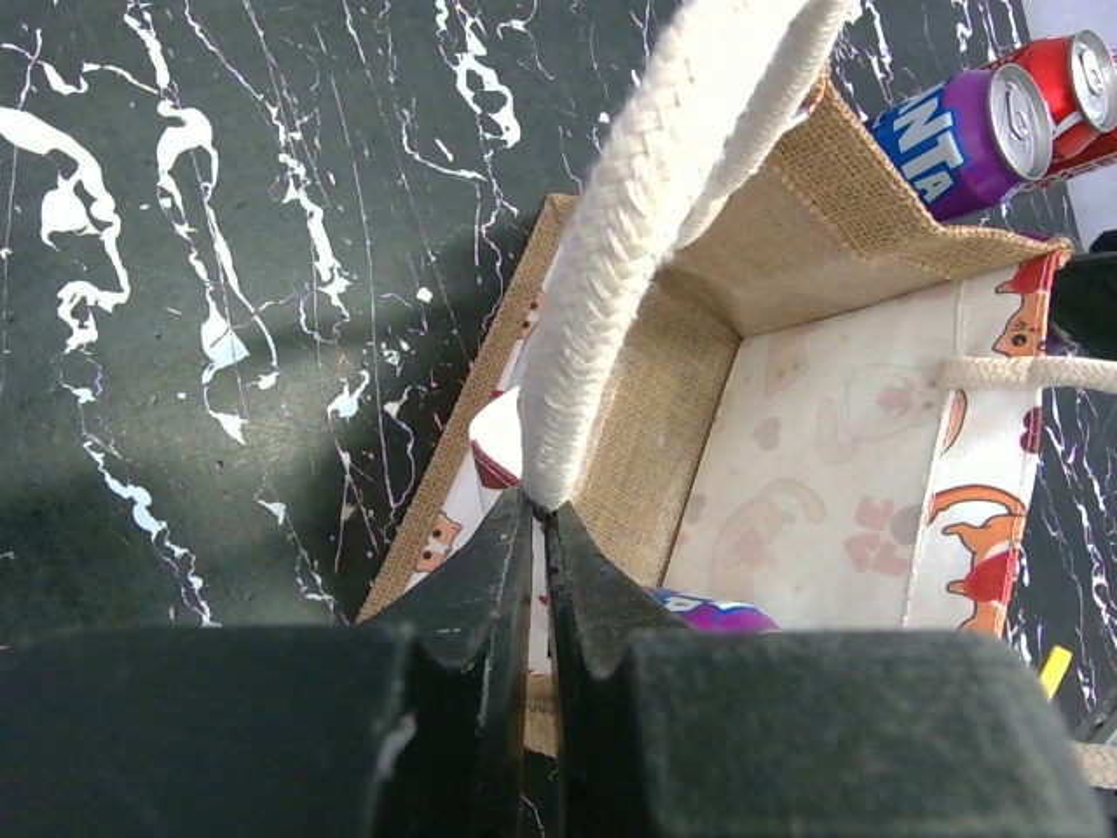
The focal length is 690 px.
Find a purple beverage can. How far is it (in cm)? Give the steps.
Pixel: (967, 140)
Opposite edges: (940, 84), (1002, 199)
Size in pixels = √((1002 − 940)² + (199 − 84)²) = 131 px
Physical size ≈ 6.1 cm
Distance from the camera = focal length × physical size ÷ size in pixels = 690 × 6.1 ÷ 131 = 32.1 cm
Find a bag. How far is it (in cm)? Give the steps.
Pixel: (789, 254)
Opposite edges: (517, 271), (1027, 502)
Size in pixels = √((1027 − 517)² + (502 − 271)²) = 560 px
Physical size ≈ 20.7 cm
Distance from the camera = focal length × physical size ÷ size in pixels = 690 × 20.7 ÷ 560 = 25.5 cm
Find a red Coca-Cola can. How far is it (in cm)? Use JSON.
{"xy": [1072, 70], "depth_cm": 33.9}
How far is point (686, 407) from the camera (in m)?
0.343
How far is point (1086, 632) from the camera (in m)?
0.539
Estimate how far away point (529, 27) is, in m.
0.317
